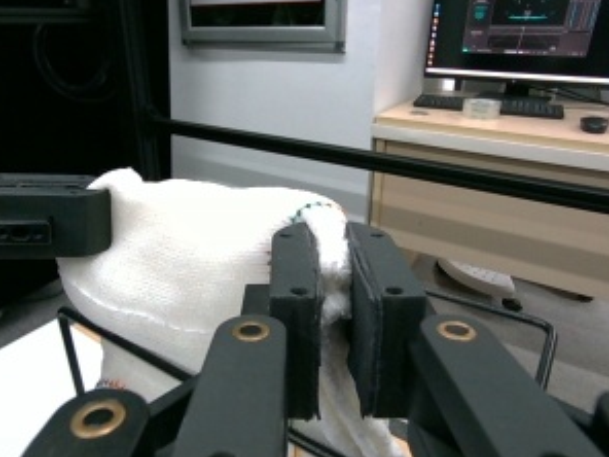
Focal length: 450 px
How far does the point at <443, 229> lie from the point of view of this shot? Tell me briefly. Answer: It's 1.41 meters away.
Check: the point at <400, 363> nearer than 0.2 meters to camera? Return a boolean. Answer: True
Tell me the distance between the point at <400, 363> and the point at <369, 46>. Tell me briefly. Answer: approx 1.32 meters
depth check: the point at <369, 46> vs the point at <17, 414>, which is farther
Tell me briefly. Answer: the point at <369, 46>
